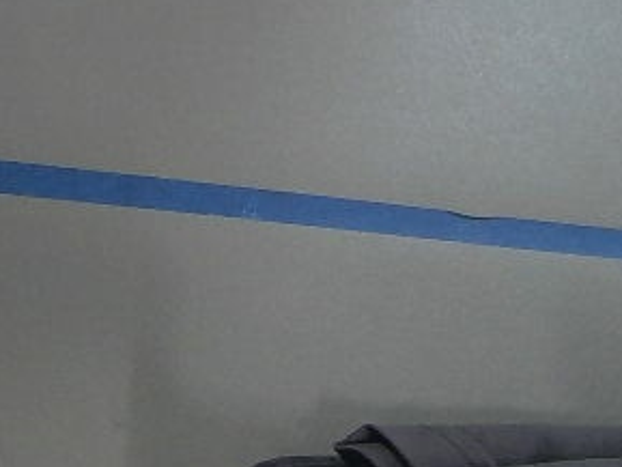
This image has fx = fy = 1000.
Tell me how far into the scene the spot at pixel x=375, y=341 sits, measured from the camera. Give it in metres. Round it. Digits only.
0.30
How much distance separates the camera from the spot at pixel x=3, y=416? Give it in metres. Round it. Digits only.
0.28
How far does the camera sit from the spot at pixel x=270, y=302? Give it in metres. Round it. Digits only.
0.30
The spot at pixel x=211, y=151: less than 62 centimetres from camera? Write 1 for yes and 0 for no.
1
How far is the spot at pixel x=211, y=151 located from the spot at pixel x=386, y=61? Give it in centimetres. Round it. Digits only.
7
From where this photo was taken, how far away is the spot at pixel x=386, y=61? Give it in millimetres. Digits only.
327
